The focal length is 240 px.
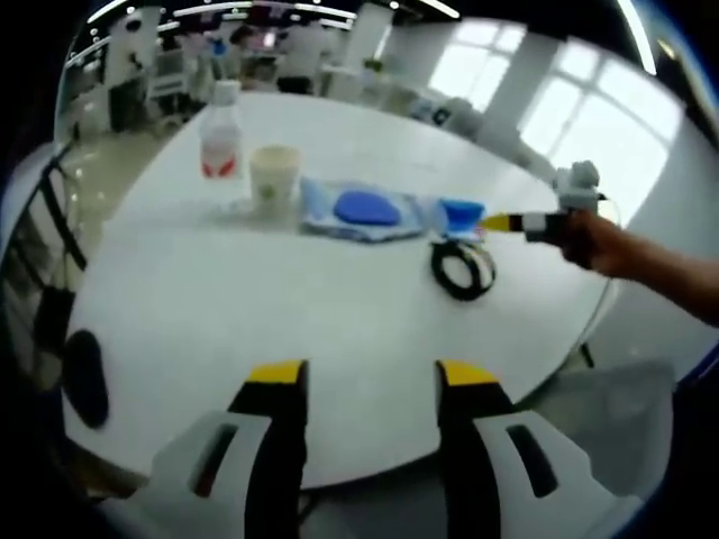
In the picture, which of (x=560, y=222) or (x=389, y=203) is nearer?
(x=560, y=222)

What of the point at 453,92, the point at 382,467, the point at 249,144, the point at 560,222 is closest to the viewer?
the point at 382,467

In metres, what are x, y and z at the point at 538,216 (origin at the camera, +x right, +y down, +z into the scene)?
(0.216, -0.060, 0.243)

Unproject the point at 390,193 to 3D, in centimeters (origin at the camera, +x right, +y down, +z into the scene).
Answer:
(3.9, -12.4, 41.0)

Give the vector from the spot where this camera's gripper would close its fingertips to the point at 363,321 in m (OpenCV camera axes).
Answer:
(-0.002, 0.010, 0.120)

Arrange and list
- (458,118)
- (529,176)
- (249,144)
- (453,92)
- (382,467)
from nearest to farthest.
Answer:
1. (382,467)
2. (249,144)
3. (529,176)
4. (458,118)
5. (453,92)

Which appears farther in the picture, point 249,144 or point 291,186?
point 249,144

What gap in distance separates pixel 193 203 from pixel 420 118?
286.7 centimetres

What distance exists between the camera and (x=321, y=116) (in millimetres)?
656

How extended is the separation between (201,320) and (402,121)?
107.1 centimetres

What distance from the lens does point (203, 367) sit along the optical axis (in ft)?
0.517

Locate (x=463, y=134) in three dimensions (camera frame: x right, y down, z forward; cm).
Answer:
(95.3, -129.6, 200.5)

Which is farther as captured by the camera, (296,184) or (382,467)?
(296,184)

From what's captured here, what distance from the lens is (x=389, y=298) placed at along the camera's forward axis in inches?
10.87

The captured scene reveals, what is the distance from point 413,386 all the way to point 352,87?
314.4 cm

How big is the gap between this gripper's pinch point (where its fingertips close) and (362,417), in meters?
0.100

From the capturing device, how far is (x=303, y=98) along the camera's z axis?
0.790m

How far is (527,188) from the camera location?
103.4 centimetres

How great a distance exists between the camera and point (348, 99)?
2458 mm

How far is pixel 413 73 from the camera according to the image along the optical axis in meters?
3.336

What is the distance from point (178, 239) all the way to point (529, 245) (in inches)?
28.70

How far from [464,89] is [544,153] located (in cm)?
181.3

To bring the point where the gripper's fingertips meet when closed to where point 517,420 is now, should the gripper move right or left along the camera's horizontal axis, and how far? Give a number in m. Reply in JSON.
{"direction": "right", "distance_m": 0.053}

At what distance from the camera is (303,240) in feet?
0.955

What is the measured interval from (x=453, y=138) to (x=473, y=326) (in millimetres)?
1132

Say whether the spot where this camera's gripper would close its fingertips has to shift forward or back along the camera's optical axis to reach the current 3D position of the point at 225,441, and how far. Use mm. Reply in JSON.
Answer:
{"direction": "back", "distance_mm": 75}

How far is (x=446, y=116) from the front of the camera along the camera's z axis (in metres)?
2.119
